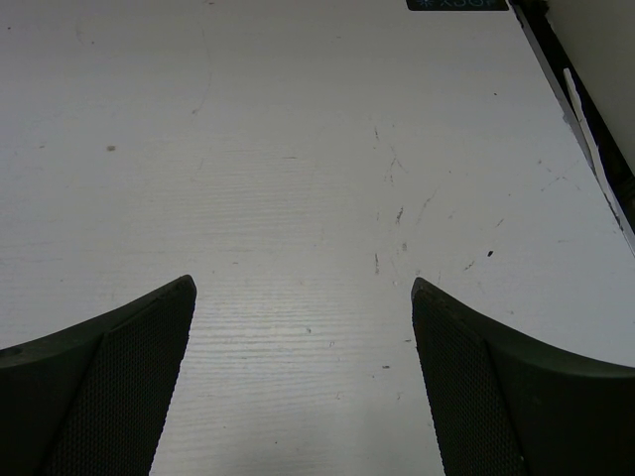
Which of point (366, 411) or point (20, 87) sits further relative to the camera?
point (20, 87)

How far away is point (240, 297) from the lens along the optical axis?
25.6 cm

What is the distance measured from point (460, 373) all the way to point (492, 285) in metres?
0.19

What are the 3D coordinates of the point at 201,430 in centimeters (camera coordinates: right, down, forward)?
(-6.6, 10.6, 21.8)

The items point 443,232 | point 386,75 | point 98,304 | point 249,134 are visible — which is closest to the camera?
point 98,304

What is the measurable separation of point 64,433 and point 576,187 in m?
0.35

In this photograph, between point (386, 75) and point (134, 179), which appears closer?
point (134, 179)

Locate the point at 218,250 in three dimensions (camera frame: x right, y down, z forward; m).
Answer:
(-0.069, 0.005, 0.272)

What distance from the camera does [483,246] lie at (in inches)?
10.99

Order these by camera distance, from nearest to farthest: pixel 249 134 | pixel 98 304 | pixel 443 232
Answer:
pixel 98 304, pixel 443 232, pixel 249 134

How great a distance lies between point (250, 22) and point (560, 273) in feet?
1.19

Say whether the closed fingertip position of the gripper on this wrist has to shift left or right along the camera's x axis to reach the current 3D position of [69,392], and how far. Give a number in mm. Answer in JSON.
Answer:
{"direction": "left", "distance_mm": 43}

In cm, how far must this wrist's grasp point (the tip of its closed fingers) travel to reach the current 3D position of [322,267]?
11.9

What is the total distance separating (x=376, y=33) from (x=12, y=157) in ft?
1.13

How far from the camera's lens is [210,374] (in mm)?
233

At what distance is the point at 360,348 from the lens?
0.24 metres

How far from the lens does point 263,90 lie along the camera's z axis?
0.35m

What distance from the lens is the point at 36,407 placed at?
0.07 meters

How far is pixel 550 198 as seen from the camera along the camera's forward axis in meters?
0.30

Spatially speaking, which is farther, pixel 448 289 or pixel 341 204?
pixel 341 204

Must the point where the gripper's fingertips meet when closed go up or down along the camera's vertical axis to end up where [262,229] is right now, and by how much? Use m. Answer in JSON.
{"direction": "up", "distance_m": 0.027}

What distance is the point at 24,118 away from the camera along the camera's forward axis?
12.76 inches

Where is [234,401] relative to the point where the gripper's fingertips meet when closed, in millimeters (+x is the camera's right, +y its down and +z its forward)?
(-42, 75, 77)

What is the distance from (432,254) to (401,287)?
35 millimetres

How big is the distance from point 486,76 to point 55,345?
15.69 inches

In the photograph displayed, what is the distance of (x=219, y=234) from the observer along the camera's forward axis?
0.911 feet

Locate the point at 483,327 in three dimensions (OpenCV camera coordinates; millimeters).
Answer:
(41, 21, 95)
